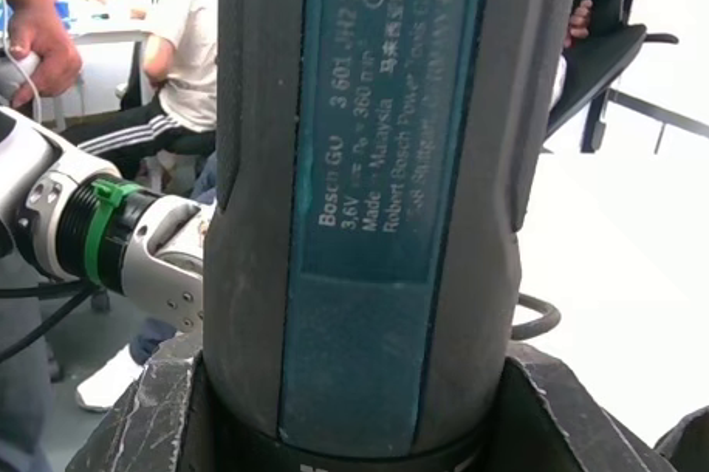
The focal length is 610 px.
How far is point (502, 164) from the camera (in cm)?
6.1
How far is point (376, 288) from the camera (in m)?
0.062
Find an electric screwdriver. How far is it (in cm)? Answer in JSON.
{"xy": [364, 276], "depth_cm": 6.2}
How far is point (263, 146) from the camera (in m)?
0.061
